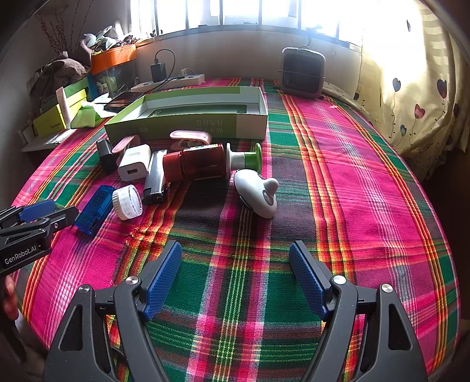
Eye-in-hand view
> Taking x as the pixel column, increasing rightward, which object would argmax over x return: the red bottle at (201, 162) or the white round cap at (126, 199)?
The red bottle.
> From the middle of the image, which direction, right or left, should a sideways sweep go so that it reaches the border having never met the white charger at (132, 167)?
Right.
